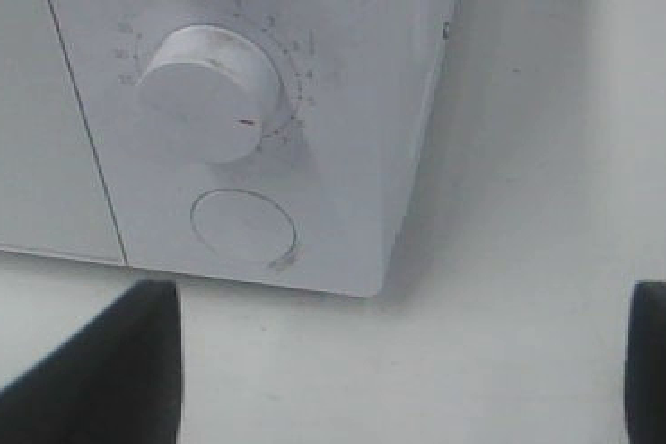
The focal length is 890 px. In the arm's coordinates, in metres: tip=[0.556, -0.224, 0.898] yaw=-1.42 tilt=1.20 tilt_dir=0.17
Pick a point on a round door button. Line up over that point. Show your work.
Round door button: pixel (239, 225)
Going straight down, the gripper lands: below the picture
Error right in the picture ≈ -0.056 m
Error up in the picture ≈ 0.127 m
Picture right, in the arm's axes = (cos(yaw), sin(yaw)) = (cos(-1.42), sin(-1.42)) = (0.150, -0.989)
Picture up, in the arm's axes = (-sin(yaw), cos(yaw)) = (0.989, 0.150)
Move = error right · picture right + error up · picture up = -0.056 · (0.150, -0.989) + 0.127 · (0.989, 0.150) = (0.117, 0.074) m
Goal = tip + move = (0.556, -0.224) + (0.117, 0.074) = (0.673, -0.150) m
Length of the move = √(0.117² + 0.074²) = 0.138 m
Lined up to begin with (within 0.02 m)? 0.138 ≥ 0.02, so no
